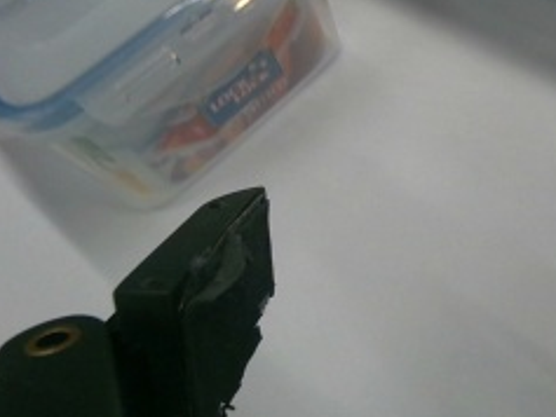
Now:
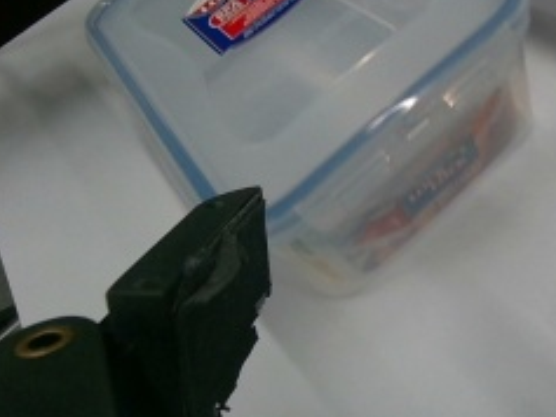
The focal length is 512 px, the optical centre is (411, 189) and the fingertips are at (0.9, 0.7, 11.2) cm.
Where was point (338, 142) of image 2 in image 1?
[121, 39]
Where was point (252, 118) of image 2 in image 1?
[35, 20]
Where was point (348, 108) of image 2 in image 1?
[134, 10]
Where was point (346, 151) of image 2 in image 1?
[129, 46]
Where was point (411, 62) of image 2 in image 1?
out of view
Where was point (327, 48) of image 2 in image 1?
out of view
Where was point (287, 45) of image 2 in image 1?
out of view
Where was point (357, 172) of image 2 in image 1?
[141, 66]
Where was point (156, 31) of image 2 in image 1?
out of view
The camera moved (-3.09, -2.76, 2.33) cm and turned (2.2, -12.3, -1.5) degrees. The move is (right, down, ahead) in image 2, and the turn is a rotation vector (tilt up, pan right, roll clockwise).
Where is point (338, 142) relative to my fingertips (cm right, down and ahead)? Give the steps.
Same point in image 1: (121, 39)
Lens distortion: small
Without the rotation = (121, 39) rotated by (-2.2, 12.3, 1.5) degrees = (258, 67)
Shift in x = 258 − 338 = -80 px
Pixels from centre = 258 − 411 = -153 px
Depth = (focal length × move right − pixels from centre × move ahead) / shift = (512 × (-3.09) − (-153) × 2.33) / (-80) = (-1582.08 − (-356.49)) / (-80) = -1225.59 / (-80) = 15.3 cm
Right of the camera = (x − centre x) × depth / focal length = (338 − 411) × 15.3 / 512 = -2.2 cm
Down from the camera = (y − centre y) × depth / focal length = (142 − 189) × 15.3 / 512 = -1.4 cm
From the fingertips = (right, down, depth) − fingertips = (-2.2, -1.4, 15.3) − (0.9, 0.7, 11.2) = (-3.1, -2.1, 4.1) cm
Between the fingers? no
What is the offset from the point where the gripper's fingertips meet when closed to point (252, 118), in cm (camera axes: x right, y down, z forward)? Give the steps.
Same point in image 1: (35, 20)
Lens distortion: small
Without the rotation = (35, 20) rotated by (-2.2, 12.3, 1.5) degrees = (190, 53)
Shift in y = 53 − 118 = -65 px
Pixels from centre = 53 − 189 = -136 px
Depth = (focal length × move down − pixels from centre × move ahead) / shift = (512 × (-2.76) − (-136) × 2.33) / (-65) = (-1413.12 − (-316.88)) / (-65) = -1096.24 / (-65) = 16.9 cm
Right of the camera = (x − centre x) × depth / focal length = (252 − 411) × 16.9 / 512 = -5.2 cm
Down from the camera = (y − centre y) × depth / focal length = (118 − 189) × 16.9 / 512 = -2.3 cm
From the fingertips = (right, down, depth) − fingertips = (-5.2, -2.3, 16.9) − (0.9, 0.7, 11.2) = (-6.1, -3.0, 5.7) cm
Between the fingers? no
